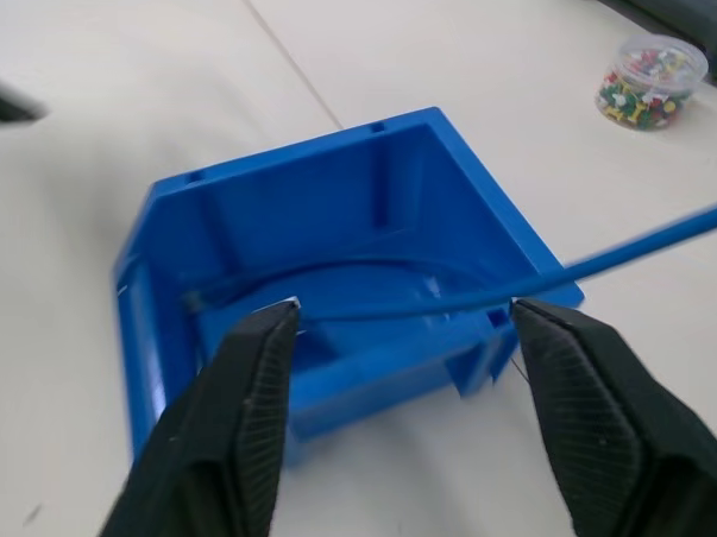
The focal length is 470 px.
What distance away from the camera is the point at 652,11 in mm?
405

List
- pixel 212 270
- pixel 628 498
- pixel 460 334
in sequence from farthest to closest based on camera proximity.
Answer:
pixel 212 270 > pixel 460 334 > pixel 628 498

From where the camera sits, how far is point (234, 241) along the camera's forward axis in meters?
0.226

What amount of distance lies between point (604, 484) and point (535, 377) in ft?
0.088

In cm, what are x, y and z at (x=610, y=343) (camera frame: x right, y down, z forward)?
(4.0, 1.2, 7.4)

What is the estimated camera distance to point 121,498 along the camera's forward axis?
56 mm

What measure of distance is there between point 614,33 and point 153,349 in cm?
47.4

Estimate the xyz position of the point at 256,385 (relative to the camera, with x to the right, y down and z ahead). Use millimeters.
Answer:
(-15, 17, 68)

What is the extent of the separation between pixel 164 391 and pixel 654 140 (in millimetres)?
372

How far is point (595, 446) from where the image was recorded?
6.8 centimetres

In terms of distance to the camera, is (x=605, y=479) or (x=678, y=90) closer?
(x=605, y=479)

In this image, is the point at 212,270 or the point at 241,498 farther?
the point at 212,270

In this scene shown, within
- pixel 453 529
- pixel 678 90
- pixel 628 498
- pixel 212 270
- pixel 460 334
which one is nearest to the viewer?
pixel 628 498

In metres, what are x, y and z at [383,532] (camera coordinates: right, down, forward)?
(0.010, 0.108, 0.188)

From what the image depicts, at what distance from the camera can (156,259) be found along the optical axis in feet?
0.698

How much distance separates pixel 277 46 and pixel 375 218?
0.802 ft

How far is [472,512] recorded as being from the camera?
191mm

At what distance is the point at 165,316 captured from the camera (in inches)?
8.32

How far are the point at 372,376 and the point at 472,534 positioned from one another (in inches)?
3.65

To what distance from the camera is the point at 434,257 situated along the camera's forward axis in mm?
253

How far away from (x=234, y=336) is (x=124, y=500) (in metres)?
0.029

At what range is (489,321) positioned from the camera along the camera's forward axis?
155 millimetres

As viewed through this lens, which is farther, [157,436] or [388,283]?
[388,283]
